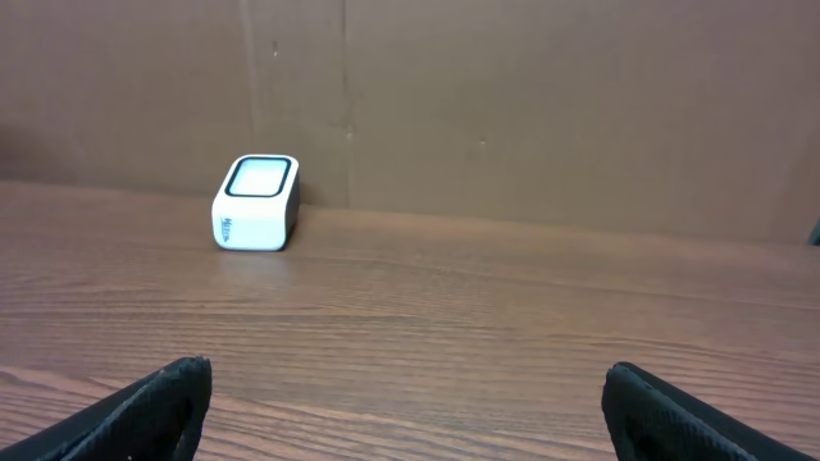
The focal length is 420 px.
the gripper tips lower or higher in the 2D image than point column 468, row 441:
higher
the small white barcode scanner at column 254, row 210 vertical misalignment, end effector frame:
down by 11cm
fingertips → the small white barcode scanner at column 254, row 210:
44cm
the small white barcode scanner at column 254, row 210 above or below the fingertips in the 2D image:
above
